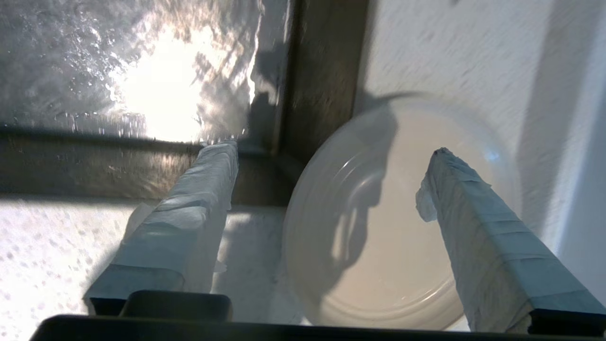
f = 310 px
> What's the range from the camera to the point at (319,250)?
approximately 23.3cm
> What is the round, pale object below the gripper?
A plate
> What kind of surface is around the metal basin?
It is a light, speckled countertop.
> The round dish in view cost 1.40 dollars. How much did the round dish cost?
The round dish cost 1.40 dollars.
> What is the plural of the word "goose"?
Geese
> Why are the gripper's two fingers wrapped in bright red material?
The fingers aren't wrapped in red; their covering is a pale grey-blue.
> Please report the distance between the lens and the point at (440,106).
approximately 23.4cm
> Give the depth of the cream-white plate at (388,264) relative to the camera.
approximately 25.7cm
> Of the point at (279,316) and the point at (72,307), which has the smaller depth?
the point at (72,307)
